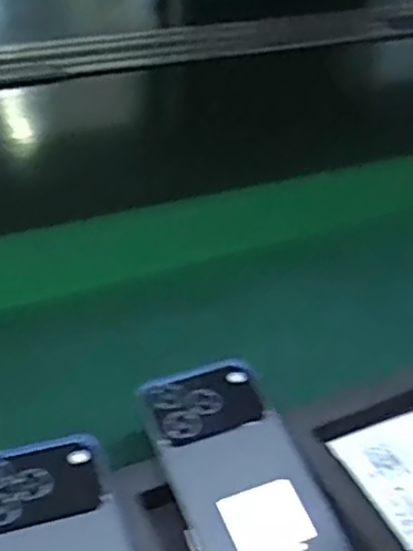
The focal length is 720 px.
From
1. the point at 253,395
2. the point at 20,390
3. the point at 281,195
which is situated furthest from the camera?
the point at 281,195

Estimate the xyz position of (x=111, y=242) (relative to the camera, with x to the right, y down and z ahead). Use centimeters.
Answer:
(-8.4, -2.8, 64.4)

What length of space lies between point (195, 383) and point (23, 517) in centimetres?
12.7

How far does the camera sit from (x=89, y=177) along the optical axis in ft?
6.73

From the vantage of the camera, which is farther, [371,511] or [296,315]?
[296,315]

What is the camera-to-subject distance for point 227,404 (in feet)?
1.38

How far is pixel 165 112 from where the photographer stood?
6.058ft

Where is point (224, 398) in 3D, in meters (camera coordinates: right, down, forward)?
(0.011, 0.073, 0.421)

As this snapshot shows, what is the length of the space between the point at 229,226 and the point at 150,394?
268mm

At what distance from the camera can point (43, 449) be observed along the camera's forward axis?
0.39 meters

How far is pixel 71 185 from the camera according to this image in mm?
2081

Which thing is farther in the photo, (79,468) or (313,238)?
(313,238)

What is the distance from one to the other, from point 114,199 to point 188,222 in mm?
1450

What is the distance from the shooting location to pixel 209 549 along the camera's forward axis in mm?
364

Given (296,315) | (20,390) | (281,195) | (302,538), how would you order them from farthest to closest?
(281,195)
(296,315)
(20,390)
(302,538)

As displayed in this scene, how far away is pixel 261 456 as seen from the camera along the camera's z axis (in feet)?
1.32

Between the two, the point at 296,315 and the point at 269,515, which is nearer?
the point at 269,515

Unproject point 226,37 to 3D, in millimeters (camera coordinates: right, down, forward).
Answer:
(27, -316, 1010)

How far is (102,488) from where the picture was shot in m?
0.38

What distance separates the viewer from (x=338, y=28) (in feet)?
3.65

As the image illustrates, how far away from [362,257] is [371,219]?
40 millimetres

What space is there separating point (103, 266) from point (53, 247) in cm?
4.7

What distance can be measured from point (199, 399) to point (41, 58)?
631 millimetres
